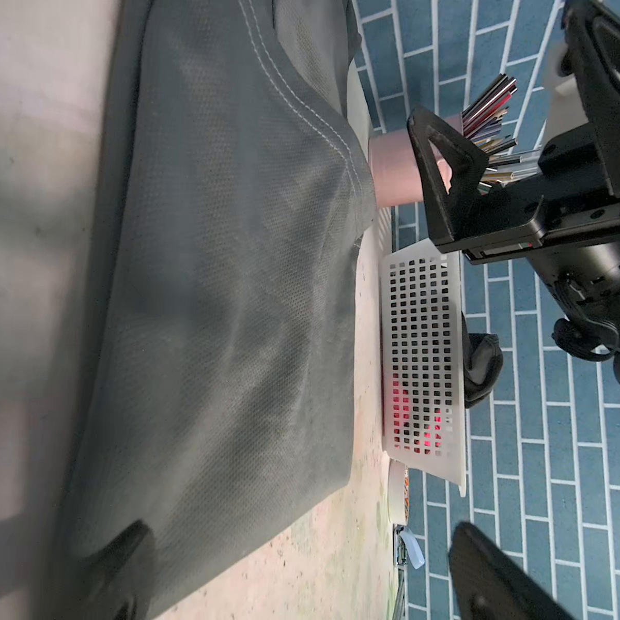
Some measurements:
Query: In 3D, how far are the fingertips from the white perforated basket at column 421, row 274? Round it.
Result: Roughly 45 cm.
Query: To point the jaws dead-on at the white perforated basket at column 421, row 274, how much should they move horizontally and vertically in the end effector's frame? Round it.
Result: 18 cm to the right, then 6 cm down.
